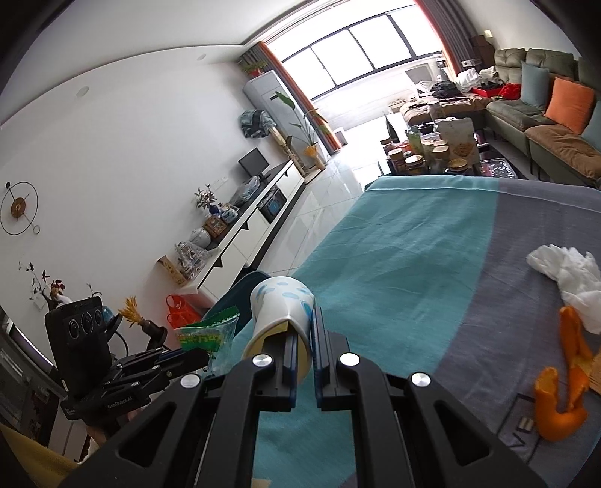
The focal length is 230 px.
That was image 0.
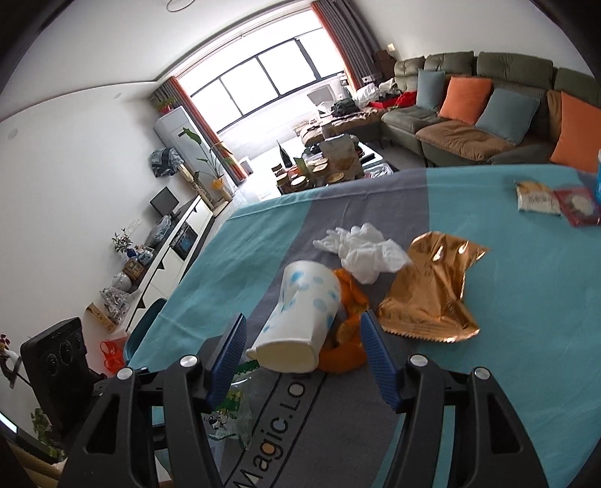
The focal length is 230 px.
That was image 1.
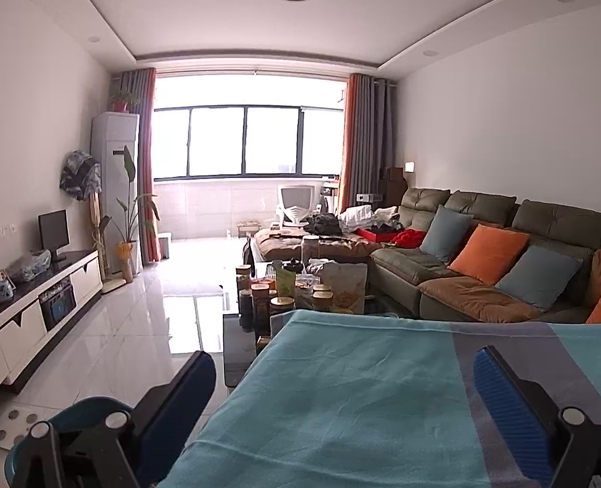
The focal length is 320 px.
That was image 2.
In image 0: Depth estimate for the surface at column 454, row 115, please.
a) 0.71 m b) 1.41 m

b

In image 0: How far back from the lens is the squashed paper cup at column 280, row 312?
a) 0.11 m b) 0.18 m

a

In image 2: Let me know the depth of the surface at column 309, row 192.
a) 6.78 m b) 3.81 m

b

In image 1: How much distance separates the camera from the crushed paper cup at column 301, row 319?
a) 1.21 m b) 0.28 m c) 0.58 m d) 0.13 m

d

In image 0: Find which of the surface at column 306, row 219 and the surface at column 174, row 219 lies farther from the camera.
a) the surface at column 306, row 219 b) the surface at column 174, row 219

a

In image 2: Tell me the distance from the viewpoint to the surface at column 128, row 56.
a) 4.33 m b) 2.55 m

b

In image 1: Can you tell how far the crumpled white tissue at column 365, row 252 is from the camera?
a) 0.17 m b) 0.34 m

a

